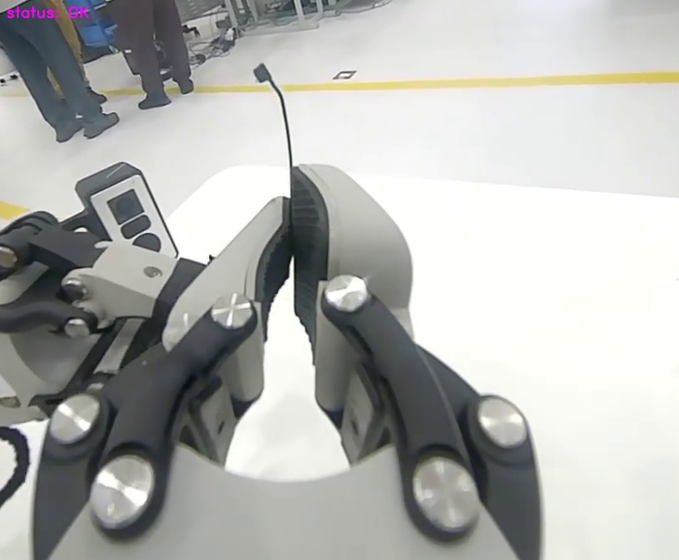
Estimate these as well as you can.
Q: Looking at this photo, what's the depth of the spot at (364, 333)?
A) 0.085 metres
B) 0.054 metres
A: A
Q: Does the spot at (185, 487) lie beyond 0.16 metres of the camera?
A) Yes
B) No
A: B
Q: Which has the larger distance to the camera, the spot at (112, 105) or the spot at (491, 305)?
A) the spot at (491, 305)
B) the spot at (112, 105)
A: B
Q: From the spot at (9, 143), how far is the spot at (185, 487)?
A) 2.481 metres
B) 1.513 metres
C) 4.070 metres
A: C
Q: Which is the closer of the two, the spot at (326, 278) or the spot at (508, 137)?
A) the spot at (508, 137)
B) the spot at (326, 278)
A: B
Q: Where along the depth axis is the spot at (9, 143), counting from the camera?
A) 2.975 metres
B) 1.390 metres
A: A
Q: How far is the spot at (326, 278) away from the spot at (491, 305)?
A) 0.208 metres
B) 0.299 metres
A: B
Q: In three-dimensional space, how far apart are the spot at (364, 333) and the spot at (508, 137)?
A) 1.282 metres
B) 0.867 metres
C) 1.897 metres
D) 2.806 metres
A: C
